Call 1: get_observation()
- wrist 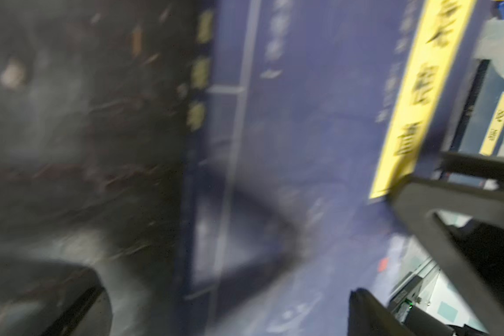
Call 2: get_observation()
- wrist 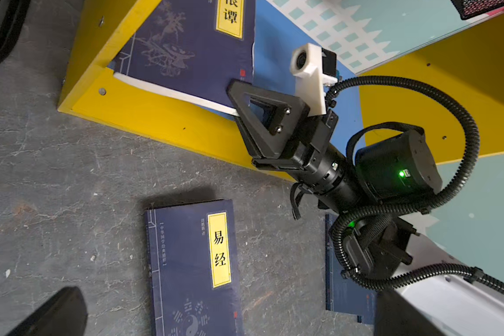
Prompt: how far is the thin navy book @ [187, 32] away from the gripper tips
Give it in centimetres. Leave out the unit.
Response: 22.6

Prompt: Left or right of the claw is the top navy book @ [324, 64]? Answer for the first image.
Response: right

